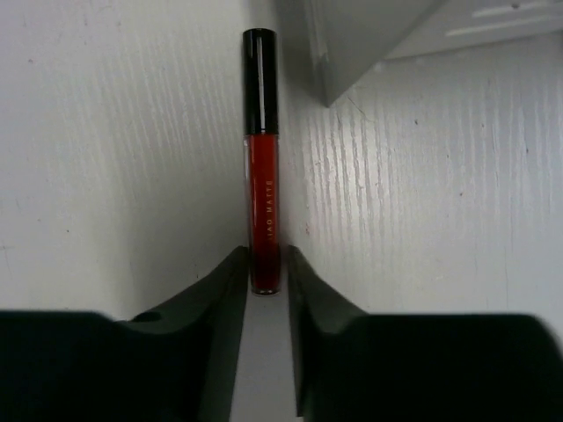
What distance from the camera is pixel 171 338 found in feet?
0.17

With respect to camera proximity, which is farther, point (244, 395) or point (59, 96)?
point (244, 395)

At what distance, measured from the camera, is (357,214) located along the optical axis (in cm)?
14.8

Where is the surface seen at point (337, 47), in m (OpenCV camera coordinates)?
(0.017, -0.053, 0.108)

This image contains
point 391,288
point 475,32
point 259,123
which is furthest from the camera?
point 391,288

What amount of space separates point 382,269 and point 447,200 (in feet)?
0.13

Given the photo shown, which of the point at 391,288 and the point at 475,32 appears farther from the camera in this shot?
the point at 391,288

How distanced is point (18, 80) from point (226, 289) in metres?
0.12

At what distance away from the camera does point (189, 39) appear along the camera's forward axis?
5.33 inches

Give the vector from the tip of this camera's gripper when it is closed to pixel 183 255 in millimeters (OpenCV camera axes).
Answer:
(-36, 0, 0)

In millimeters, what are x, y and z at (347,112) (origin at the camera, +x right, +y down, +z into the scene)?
(27, -42, 141)

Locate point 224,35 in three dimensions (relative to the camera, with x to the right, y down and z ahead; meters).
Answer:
(-0.023, -0.071, 0.135)

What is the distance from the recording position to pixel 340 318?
7.5 cm

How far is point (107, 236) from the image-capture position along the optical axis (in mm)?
148

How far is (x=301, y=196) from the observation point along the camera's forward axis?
5.76 inches

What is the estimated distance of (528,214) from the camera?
149 mm

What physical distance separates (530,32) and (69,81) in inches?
6.71

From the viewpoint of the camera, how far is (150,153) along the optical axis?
0.14 m

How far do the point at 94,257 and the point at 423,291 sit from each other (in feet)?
0.48

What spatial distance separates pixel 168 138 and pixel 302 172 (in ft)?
0.19

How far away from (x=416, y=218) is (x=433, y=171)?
21 mm

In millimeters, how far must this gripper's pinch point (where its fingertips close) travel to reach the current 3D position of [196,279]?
33

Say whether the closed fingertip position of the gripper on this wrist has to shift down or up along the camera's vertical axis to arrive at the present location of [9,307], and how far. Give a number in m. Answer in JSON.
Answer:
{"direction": "down", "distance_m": 0.024}

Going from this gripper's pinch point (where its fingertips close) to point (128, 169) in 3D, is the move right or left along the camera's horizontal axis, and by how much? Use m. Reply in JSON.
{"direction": "left", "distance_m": 0.058}

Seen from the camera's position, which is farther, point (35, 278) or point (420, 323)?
point (35, 278)

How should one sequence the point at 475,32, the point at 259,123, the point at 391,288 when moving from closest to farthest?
the point at 475,32 → the point at 259,123 → the point at 391,288

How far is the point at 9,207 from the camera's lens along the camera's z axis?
14.5 cm
